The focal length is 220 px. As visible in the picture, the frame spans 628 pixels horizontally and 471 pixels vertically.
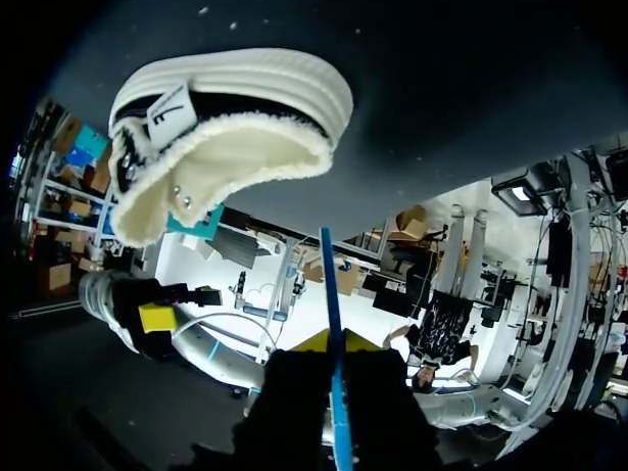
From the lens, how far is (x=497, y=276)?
2467mm

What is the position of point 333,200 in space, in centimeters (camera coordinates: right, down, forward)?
(2.9, -5.3, 32.5)

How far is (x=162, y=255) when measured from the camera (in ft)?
10.13

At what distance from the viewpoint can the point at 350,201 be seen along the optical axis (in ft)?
0.99

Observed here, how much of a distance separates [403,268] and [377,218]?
260.7cm

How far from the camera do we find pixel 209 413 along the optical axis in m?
1.97

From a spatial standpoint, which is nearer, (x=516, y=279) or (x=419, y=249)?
(x=419, y=249)

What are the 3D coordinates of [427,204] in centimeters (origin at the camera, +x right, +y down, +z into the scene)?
(106.6, -30.4, 181.9)

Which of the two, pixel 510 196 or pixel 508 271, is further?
pixel 508 271

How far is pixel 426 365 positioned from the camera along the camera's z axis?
4.541 feet

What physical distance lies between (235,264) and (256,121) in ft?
11.42

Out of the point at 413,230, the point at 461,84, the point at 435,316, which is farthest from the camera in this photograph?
the point at 413,230

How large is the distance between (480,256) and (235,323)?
344.3cm

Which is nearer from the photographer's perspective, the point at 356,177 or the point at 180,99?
the point at 180,99

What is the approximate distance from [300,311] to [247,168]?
314.6cm

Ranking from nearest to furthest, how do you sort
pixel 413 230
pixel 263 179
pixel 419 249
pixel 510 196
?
pixel 263 179 < pixel 510 196 < pixel 413 230 < pixel 419 249

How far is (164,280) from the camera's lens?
10.014ft

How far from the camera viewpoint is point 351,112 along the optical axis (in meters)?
0.12

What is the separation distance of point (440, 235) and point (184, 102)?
2609mm

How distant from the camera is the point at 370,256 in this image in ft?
4.57

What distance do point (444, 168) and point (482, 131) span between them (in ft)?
0.18

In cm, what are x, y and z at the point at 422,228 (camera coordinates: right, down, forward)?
(99.3, -7.6, 180.0)

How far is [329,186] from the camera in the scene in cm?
27.2
